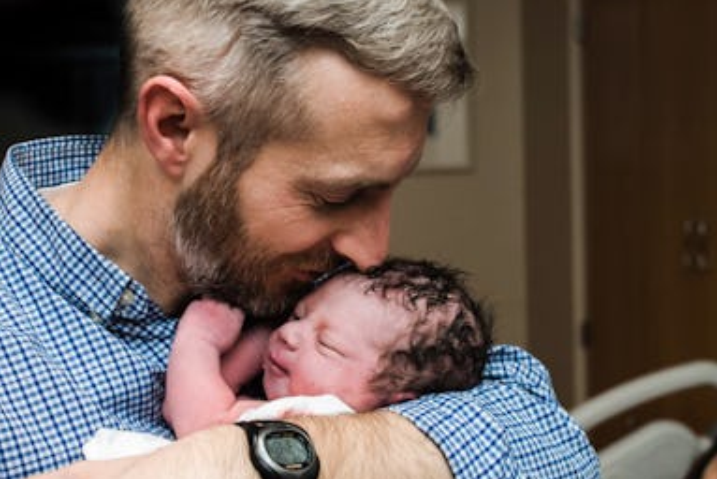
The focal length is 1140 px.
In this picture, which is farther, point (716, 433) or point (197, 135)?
point (716, 433)

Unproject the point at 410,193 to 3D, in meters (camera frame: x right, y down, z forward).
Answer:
(0.19, -0.17, 4.20)

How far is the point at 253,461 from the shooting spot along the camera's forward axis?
0.77 metres

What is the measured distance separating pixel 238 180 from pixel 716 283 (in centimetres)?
201

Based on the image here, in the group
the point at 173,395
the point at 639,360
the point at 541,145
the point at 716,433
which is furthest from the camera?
the point at 541,145

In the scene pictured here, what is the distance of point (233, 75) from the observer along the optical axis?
3.14 feet

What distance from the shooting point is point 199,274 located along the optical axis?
3.28 feet

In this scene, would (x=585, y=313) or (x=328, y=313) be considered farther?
(x=585, y=313)

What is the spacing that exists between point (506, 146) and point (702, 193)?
59.2 inches

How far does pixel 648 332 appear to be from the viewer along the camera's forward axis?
3.18m

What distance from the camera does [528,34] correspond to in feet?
13.5

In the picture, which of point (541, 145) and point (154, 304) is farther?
point (541, 145)

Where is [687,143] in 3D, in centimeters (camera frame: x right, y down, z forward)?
(82, -24, 288)

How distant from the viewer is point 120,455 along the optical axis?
0.85m

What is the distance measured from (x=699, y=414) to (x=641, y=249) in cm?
57

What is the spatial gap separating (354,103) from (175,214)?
0.61 feet

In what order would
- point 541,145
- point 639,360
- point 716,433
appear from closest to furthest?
1. point 716,433
2. point 639,360
3. point 541,145

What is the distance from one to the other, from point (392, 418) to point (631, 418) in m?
2.66

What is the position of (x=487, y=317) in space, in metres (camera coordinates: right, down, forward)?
(0.13, 0.08, 1.14)

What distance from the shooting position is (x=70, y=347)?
3.06 ft

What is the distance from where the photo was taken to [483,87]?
165 inches

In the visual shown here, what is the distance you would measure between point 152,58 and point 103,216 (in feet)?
0.48

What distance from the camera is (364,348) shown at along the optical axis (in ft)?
3.52
